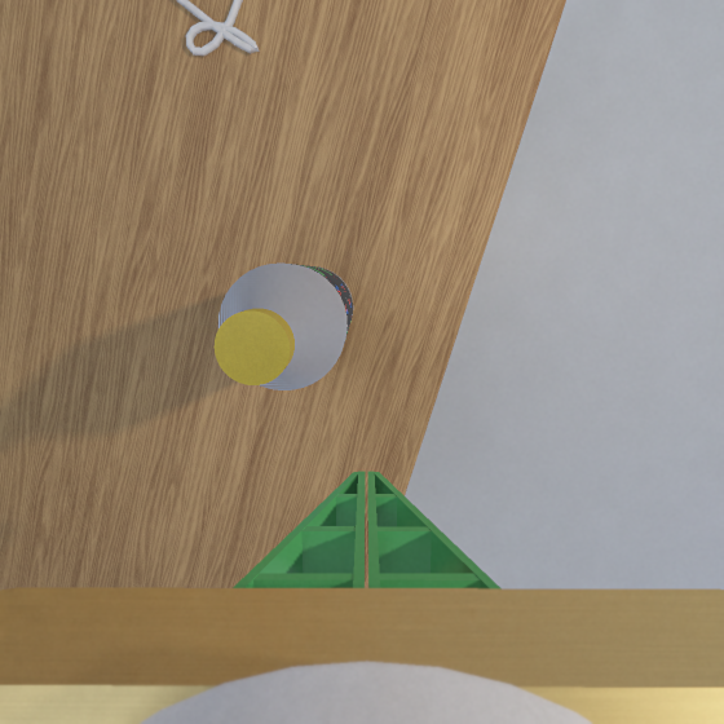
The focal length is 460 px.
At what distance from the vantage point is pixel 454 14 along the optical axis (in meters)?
0.353

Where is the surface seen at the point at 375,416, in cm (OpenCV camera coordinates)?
(1.2, 4.9, 41.5)

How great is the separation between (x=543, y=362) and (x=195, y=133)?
1.003 meters

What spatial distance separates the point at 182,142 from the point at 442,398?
922 mm

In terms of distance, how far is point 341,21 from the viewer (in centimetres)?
35.5

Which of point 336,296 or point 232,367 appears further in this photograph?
point 336,296

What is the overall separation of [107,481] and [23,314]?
0.165m

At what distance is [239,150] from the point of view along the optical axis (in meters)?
0.373

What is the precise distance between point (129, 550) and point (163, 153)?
1.187 ft

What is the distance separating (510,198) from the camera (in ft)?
3.562

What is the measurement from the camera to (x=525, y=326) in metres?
1.143

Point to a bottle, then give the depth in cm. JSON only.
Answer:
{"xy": [269, 339], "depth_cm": 18.2}

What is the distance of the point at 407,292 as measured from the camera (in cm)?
39.4

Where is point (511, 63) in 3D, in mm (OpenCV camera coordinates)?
(116, -232, 359)

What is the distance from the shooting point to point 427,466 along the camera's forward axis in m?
1.216

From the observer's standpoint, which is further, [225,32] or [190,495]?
[190,495]

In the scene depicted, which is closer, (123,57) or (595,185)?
(123,57)

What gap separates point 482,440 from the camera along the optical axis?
1201 millimetres
